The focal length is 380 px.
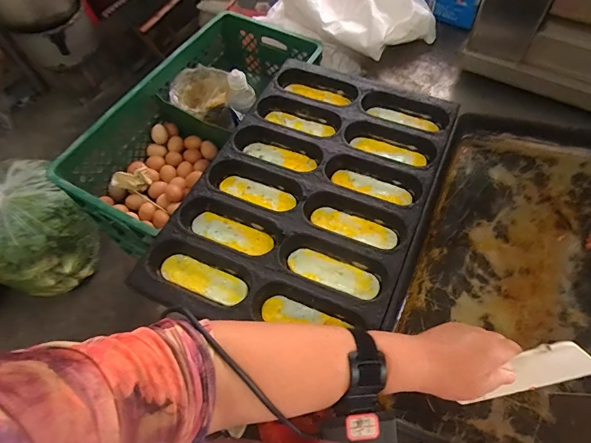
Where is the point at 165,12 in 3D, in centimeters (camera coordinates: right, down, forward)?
(-57.9, -94.4, 180.6)

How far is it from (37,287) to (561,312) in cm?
151.0

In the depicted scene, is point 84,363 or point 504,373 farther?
point 504,373

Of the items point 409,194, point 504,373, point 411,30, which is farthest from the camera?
point 411,30

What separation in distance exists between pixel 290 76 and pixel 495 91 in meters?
0.523

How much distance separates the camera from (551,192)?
0.669 metres

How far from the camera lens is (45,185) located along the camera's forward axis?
1333 millimetres

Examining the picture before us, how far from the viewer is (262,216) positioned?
68.2 centimetres

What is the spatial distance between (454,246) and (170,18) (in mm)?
1796

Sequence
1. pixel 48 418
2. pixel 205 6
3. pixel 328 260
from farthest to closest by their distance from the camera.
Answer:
pixel 205 6
pixel 328 260
pixel 48 418

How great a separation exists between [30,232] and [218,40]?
0.849 m

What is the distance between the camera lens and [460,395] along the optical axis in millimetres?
346

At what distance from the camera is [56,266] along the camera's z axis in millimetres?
1390

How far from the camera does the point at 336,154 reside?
73.9 cm

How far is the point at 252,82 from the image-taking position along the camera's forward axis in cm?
121.6

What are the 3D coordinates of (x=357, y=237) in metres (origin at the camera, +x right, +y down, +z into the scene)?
(0.110, 0.028, 0.668)

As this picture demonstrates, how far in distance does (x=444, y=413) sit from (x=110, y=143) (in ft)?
2.935

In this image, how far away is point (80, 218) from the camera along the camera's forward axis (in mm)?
1351

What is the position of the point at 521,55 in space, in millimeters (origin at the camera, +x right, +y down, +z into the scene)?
(508, -371, 832)

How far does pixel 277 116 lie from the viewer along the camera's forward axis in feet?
2.792

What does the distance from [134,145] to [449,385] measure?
92.9cm

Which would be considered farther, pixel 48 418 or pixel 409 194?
pixel 409 194

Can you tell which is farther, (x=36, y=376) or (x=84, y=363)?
(x=84, y=363)
